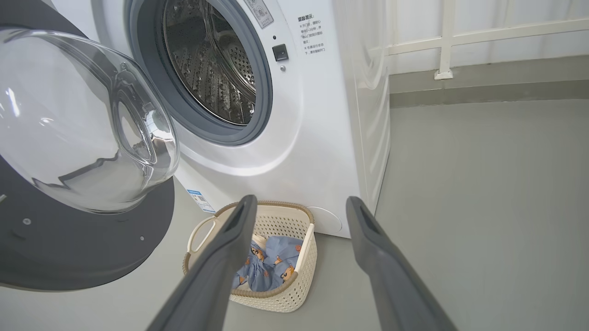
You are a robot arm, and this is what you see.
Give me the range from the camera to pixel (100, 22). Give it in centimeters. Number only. 42.1
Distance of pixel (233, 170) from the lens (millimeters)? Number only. 566
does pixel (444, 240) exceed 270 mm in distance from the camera Yes
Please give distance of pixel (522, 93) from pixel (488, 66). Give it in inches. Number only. 8.0
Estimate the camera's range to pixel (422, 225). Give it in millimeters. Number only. 541
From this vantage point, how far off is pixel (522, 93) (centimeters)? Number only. 78.2
